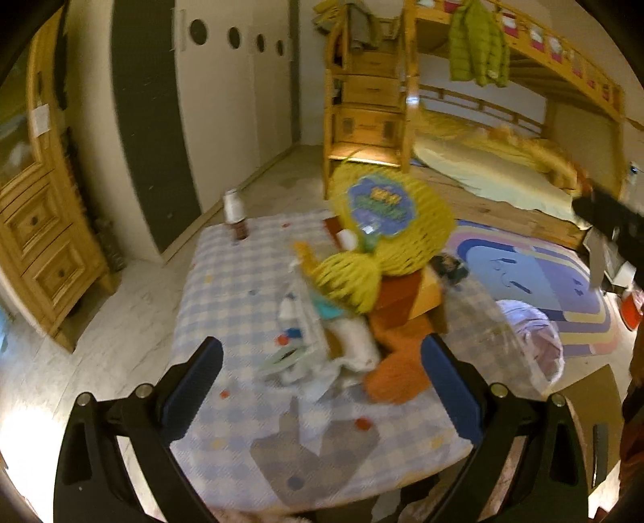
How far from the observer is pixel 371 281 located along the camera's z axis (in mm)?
201

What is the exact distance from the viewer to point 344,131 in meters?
1.465

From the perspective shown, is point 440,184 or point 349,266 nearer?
point 349,266

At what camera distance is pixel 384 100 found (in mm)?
1537

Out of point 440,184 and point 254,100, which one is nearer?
point 440,184

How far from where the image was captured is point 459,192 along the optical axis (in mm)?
1203

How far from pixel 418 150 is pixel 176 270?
1.347 meters

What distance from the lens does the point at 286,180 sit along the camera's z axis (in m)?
1.735

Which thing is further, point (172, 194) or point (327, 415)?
point (172, 194)

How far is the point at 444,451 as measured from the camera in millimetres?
167

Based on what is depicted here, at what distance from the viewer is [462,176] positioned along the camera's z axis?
3.678ft

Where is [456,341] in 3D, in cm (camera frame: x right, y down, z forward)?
(16.4, 8.5, 26.1)

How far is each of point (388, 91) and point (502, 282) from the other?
5.152 feet

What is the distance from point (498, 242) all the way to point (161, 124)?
180.7cm

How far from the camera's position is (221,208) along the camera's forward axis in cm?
142.2

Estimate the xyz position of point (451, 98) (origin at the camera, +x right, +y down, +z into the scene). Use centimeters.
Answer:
(133.5, -178.2, 182.8)

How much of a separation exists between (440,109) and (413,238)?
265.3cm
